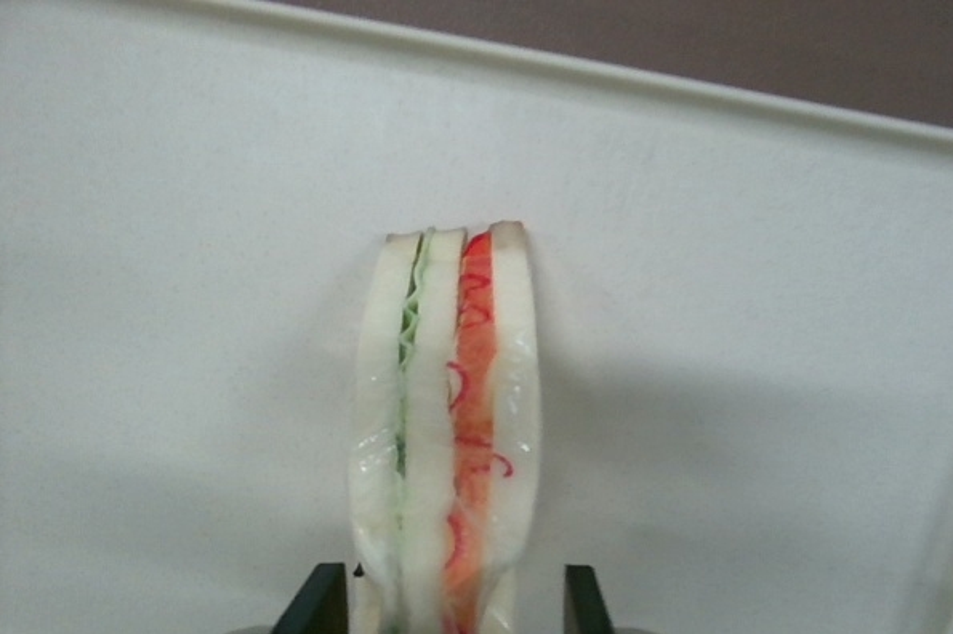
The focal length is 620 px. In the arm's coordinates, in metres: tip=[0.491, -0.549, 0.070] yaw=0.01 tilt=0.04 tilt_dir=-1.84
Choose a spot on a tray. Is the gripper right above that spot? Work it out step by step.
Tray: at (776, 276)
Where the gripper would land: (458, 591)
Offset right in the picture ≈ 0.105 m
Offset up in the picture ≈ 0.079 m
Picture right, in the arm's axes = (cos(yaw), sin(yaw)) = (cos(0.01), sin(0.01)) = (1.000, 0.010)
Picture up, in the arm's axes = (-sin(yaw), cos(yaw)) = (-0.010, 1.000)
Move = offset right × picture right + offset up × picture up = 0.105 × (1.000, 0.010) + 0.079 × (-0.010, 1.000) = (0.104, 0.080) m
New position = tip + move = (0.491, -0.549) + (0.104, 0.080) = (0.595, -0.469) m
Distance to move = √(0.104² + 0.080²) = 0.131 m
Lined up (within 0.02 m)? 0.131 ≥ 0.02, so no
